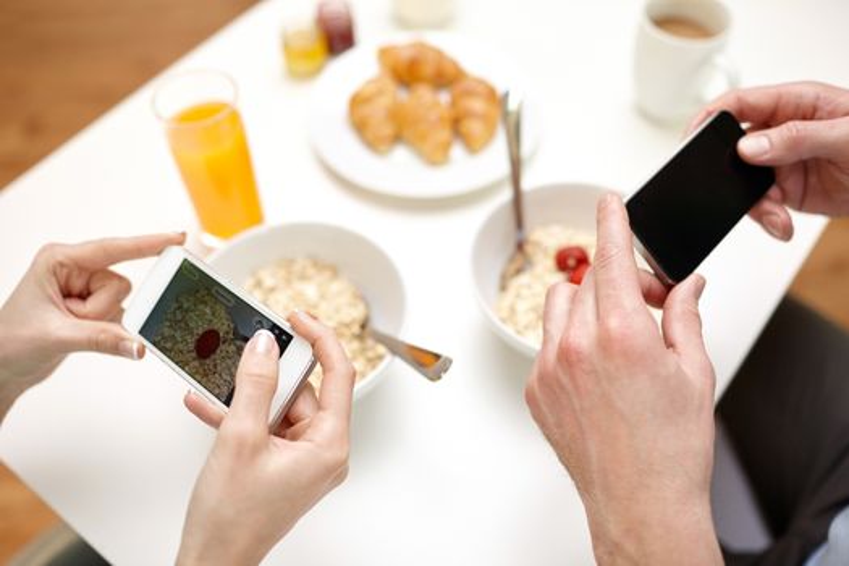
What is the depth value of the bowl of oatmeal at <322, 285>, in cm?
Around 87.4 centimetres.
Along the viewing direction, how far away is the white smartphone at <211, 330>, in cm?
Around 73.5 centimetres.
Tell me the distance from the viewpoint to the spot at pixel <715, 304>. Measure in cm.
Around 88.5 centimetres.
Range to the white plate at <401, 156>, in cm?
Around 100.0 centimetres.
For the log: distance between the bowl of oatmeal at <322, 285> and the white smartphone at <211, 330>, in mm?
Around 156 millimetres.
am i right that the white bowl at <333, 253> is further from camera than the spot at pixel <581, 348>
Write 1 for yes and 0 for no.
1
